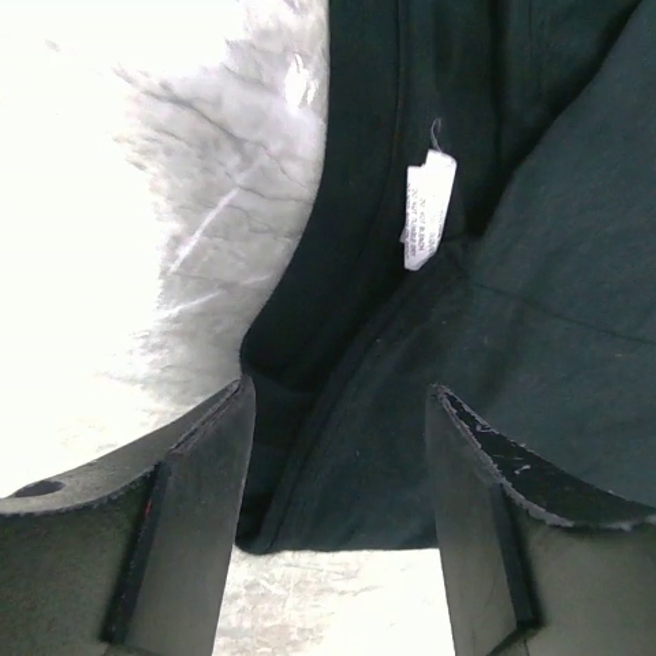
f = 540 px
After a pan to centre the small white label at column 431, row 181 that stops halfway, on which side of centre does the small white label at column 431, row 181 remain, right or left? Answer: right
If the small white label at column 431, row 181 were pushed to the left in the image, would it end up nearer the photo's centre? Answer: yes
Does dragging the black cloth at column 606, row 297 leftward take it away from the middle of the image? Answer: no
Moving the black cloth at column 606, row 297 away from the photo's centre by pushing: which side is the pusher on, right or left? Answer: left
